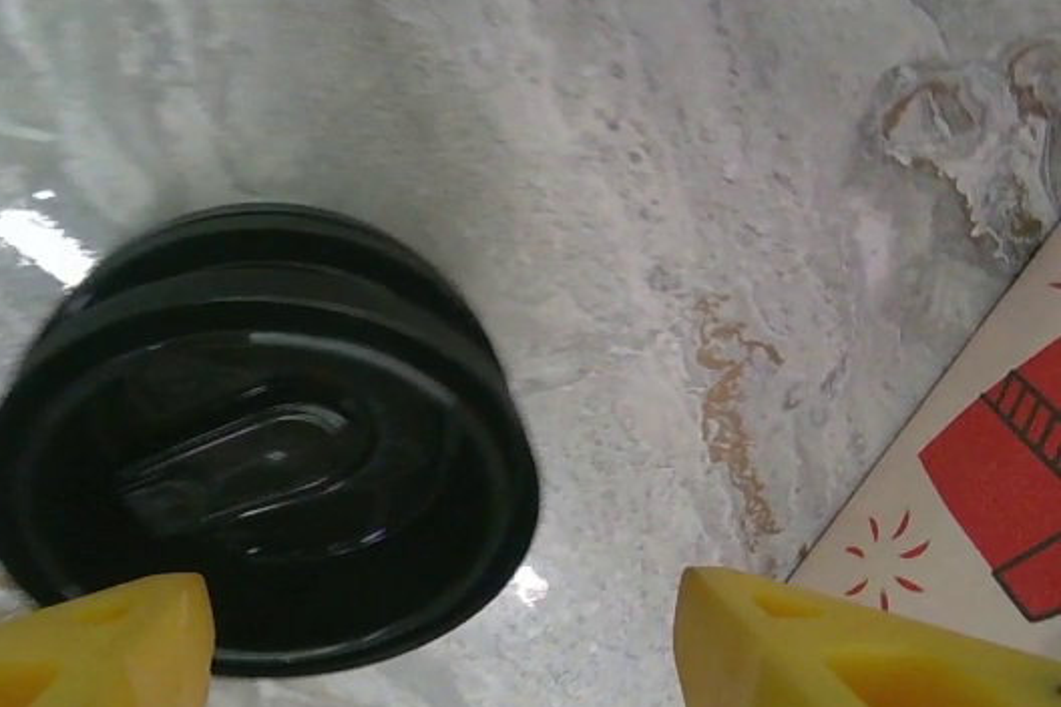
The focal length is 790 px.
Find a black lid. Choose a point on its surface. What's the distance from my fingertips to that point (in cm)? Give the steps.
Where the fingertips would meet: pixel (438, 615), depth: about 9.3 cm
Black lid: pixel (264, 406), depth: about 14.3 cm
Forward = object depth - fingertip depth = 14.3 - 9.3 = 5.0 cm
Right of the fingertips: about -3.1 cm
Down from the fingertips: about -1.9 cm
Total distance = sqrt(forward^2 + right^2 + down^2) = sqrt(5.0^2 + (-3.1)^2 + (-1.9)^2) = 6.2 cm
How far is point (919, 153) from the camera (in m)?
0.165
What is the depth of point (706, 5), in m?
0.149
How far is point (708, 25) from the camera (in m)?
0.150
